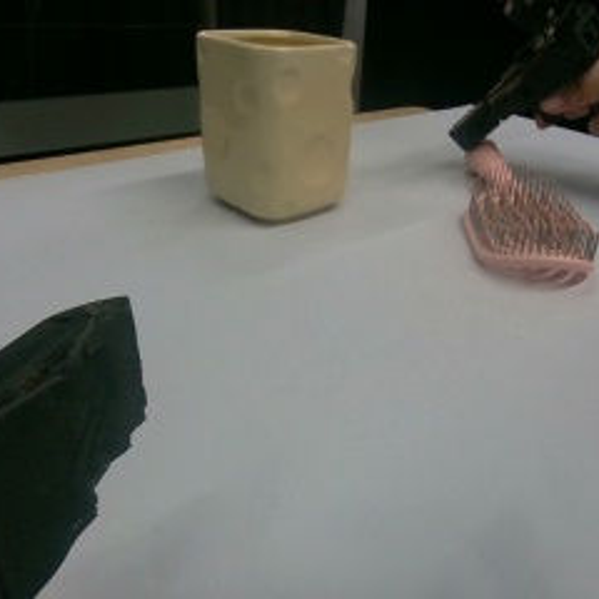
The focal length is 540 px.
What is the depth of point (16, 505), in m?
0.059
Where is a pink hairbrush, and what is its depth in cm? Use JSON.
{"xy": [532, 240], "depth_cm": 33.2}
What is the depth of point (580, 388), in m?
0.242
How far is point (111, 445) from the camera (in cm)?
7.8
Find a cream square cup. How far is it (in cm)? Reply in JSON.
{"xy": [275, 73], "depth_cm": 31.0}
